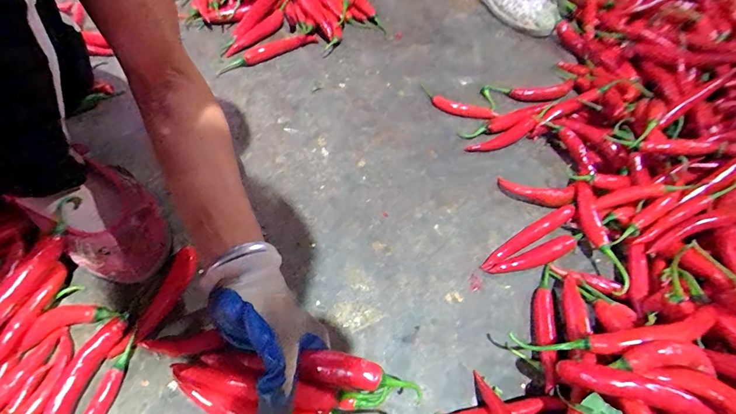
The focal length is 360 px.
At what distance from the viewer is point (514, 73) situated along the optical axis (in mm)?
571

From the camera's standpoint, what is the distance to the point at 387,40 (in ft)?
2.036

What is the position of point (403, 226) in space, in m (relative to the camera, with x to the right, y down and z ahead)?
(0.042, 0.023, 0.417)

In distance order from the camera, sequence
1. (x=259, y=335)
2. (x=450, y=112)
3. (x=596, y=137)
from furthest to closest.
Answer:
(x=450, y=112) → (x=596, y=137) → (x=259, y=335)

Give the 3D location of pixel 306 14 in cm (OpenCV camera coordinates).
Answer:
(-10.2, -31.9, 59.4)

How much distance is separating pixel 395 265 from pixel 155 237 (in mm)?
260

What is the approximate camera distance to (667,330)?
0.278 metres

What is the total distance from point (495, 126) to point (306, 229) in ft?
0.960

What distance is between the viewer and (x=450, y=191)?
44.3 cm

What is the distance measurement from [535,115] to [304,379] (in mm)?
439

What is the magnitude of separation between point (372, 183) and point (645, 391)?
12.40 inches

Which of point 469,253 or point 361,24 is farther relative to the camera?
point 361,24

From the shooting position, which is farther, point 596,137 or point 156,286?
point 596,137

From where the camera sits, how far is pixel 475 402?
1.081 ft

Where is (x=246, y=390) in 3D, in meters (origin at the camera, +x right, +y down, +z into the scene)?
(-0.089, 0.135, 0.262)

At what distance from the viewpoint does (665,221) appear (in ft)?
1.254

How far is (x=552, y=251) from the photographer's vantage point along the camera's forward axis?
385 mm

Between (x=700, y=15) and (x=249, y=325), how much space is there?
0.727 metres

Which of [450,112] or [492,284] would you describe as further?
[450,112]

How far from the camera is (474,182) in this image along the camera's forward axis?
455 mm

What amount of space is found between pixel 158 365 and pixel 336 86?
419 millimetres

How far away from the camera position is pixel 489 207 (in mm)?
436

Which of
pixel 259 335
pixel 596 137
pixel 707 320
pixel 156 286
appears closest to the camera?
pixel 259 335
